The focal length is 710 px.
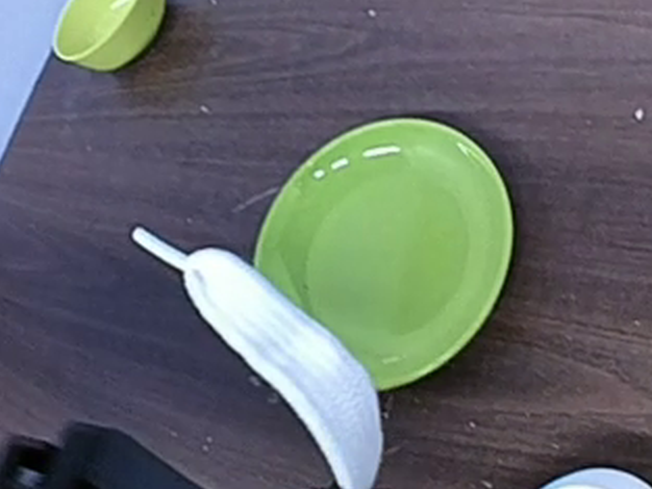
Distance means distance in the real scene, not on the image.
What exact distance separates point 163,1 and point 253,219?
24.3 cm

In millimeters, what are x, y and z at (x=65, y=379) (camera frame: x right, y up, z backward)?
(-187, -102, -485)

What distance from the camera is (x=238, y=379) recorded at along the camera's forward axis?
40.5 cm

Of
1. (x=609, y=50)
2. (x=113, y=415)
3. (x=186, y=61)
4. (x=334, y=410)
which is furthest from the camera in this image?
(x=186, y=61)

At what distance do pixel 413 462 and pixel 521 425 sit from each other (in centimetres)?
5.6

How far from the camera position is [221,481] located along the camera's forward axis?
0.385 m

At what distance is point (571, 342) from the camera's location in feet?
1.018

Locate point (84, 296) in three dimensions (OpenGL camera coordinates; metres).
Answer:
(-0.179, -0.042, -0.506)

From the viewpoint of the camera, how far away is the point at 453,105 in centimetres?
39.2

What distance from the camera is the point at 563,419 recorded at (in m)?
0.301

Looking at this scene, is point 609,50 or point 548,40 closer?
point 609,50

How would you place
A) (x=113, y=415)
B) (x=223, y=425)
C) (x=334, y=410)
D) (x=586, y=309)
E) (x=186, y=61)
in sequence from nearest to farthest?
(x=334, y=410), (x=586, y=309), (x=223, y=425), (x=113, y=415), (x=186, y=61)

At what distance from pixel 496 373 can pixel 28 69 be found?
2.074 ft

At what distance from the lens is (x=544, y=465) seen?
0.298 meters

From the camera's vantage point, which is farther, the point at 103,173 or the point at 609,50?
the point at 103,173

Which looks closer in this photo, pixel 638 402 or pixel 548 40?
pixel 638 402

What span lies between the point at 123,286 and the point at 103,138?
0.494ft

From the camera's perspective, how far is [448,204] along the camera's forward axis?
362 millimetres

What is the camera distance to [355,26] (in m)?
0.455

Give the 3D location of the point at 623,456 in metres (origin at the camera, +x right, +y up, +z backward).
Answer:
(0.127, -0.095, -0.280)

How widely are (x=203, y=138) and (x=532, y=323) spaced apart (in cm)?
27.7

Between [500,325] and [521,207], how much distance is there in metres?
0.062

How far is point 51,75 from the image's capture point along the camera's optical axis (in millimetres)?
663
